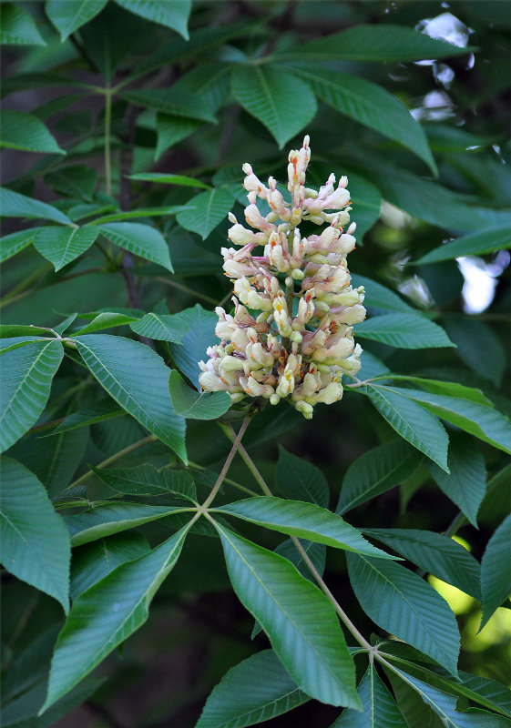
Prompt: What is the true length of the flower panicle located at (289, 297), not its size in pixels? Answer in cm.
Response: About 14.5 cm

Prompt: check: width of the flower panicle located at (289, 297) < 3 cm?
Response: No

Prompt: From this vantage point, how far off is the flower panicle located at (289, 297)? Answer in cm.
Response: About 58.9 cm

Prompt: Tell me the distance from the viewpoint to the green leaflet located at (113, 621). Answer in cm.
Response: About 49.1 cm

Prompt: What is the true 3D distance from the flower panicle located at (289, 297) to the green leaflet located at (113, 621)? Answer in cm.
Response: About 20.0 cm

